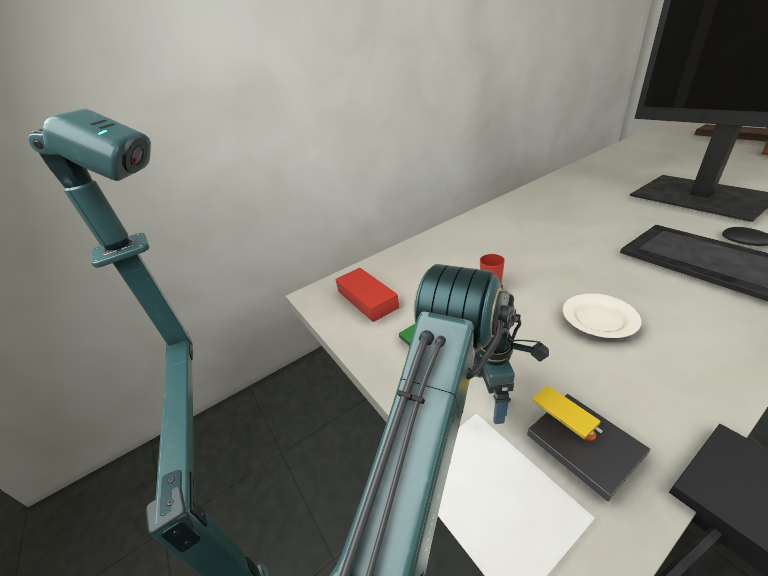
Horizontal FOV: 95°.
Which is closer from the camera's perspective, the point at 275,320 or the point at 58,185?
the point at 58,185

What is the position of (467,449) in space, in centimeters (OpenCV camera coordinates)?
(16.6, 32.1, 70.4)

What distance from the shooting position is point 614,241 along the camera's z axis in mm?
1245

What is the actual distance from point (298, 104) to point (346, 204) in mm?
507

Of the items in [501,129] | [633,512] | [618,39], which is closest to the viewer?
[633,512]

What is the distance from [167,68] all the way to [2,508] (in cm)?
199.4

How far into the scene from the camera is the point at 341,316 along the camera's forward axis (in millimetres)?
1105

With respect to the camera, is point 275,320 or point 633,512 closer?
point 633,512

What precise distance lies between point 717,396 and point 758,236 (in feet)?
2.380

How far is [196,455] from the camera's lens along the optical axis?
1.646 meters

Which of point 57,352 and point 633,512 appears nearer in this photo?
point 633,512

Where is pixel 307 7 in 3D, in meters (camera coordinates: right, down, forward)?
(-0.296, -1.085, 1.369)

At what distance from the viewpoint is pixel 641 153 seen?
1.902 metres

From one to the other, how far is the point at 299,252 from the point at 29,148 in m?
0.997

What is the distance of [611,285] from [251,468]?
62.07 inches

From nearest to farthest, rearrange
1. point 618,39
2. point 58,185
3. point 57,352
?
1. point 58,185
2. point 57,352
3. point 618,39

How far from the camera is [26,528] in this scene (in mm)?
1474

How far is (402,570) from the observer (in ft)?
0.773

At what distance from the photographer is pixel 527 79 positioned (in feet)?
7.199

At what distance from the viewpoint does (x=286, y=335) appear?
1955mm

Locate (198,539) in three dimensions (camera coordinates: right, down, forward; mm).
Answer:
(-185, 251, 353)

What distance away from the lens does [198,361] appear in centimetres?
172.1

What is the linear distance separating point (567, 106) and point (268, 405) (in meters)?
2.783
